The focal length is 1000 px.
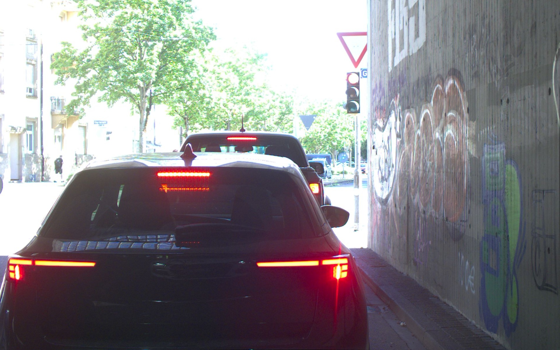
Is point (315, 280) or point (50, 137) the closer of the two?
point (315, 280)

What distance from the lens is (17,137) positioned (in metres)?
56.2

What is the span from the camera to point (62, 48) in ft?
203

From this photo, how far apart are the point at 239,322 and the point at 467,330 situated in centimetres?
454

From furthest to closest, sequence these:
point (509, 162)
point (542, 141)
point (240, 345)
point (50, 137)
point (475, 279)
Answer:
point (50, 137)
point (475, 279)
point (509, 162)
point (542, 141)
point (240, 345)

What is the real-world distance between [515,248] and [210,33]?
164 ft

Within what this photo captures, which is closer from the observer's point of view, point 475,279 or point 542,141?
point 542,141

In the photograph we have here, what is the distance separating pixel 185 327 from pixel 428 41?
729cm

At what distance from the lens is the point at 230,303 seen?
4304mm

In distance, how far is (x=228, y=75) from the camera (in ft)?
218

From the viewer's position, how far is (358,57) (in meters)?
19.6

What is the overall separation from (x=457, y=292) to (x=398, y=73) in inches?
184

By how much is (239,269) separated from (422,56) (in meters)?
7.49

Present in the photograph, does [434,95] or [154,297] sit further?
[434,95]

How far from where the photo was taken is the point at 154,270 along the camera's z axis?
14.0ft

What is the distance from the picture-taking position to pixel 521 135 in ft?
23.4

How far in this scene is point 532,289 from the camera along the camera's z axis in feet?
22.5

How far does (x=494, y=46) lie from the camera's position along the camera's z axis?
7.93 m

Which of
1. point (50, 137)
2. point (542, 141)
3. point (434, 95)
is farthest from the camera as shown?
point (50, 137)

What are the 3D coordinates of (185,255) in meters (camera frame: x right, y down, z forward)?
(-0.40, 0.36, 4.35)

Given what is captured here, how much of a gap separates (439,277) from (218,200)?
20.0 feet

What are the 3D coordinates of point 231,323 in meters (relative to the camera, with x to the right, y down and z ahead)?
(-0.20, 0.65, 4.30)

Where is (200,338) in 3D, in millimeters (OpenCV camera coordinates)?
(-334, 714, 4302)
